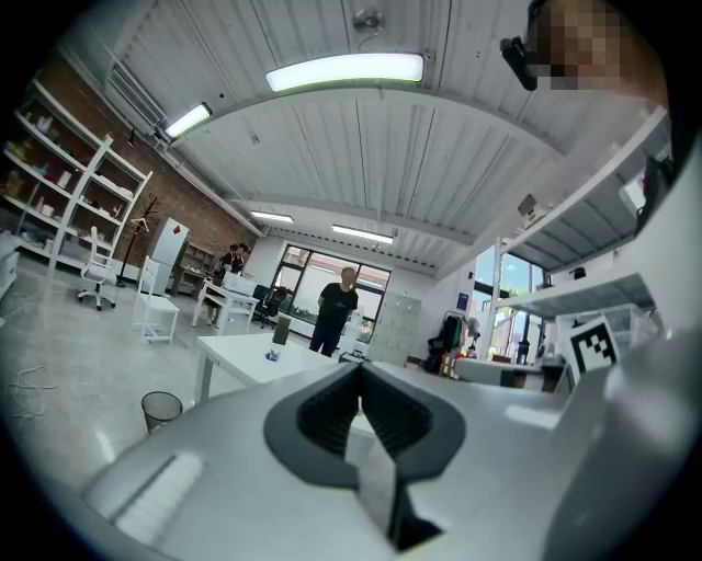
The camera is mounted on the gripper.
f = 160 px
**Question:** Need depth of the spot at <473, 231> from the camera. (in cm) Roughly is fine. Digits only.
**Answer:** 240

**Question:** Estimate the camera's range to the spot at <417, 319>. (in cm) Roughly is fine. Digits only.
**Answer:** 369

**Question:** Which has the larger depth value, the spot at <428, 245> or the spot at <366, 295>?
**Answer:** spot at <366, 295>

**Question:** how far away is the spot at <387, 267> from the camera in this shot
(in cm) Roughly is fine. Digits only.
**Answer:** 462

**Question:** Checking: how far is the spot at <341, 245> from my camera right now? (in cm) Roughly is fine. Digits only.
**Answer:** 469

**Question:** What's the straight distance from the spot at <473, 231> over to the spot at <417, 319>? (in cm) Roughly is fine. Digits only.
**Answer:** 223

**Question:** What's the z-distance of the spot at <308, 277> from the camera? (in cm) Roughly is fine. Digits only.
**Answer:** 493

